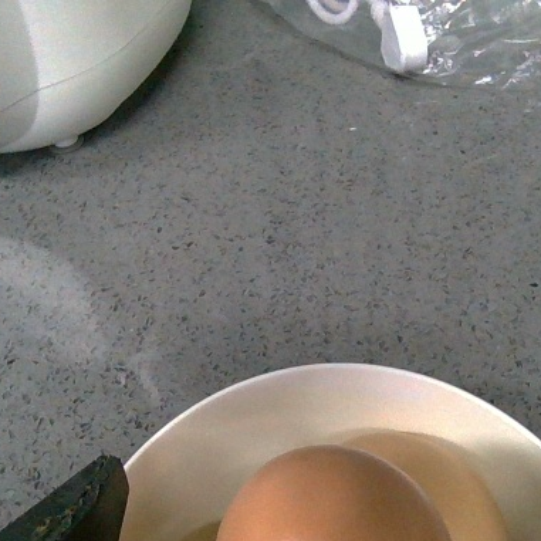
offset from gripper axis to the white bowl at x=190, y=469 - 3.4 cm left, 2.6 cm down
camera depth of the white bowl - 14.0 cm
